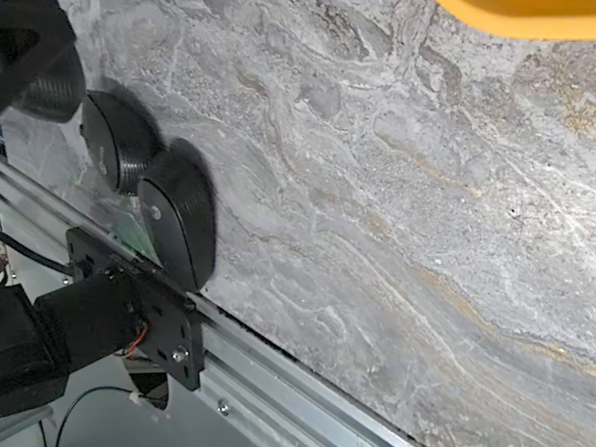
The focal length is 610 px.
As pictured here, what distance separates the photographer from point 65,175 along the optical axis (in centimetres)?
61.6

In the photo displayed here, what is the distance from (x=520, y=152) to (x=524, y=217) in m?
0.027

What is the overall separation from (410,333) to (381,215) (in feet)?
0.202

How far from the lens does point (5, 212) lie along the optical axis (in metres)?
0.769

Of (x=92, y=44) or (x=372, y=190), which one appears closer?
(x=372, y=190)

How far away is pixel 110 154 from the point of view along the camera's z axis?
0.474 m

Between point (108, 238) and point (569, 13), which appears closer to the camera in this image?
point (569, 13)

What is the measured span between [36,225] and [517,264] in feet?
1.886

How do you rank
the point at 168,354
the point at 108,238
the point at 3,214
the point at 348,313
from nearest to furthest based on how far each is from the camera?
the point at 348,313 → the point at 168,354 → the point at 108,238 → the point at 3,214

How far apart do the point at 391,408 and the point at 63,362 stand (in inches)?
10.72

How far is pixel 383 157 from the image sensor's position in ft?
0.995

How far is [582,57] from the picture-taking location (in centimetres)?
21.0

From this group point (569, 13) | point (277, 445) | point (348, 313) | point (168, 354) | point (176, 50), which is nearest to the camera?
point (569, 13)

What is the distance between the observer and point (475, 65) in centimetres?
24.7

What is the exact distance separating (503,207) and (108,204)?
385 mm

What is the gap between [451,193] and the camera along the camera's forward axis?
27.8 cm

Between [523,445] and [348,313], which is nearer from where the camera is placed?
[523,445]

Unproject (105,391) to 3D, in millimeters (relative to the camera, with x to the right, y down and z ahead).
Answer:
(-180, 154, 690)

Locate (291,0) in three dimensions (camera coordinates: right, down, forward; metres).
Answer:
(-0.001, -0.108, 0.322)

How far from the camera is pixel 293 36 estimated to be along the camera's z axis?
12.92 inches

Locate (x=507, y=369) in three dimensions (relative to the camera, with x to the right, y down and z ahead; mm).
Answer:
(100, 65, 282)

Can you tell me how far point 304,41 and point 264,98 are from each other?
0.160 ft

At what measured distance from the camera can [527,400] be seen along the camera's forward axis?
10.93 inches
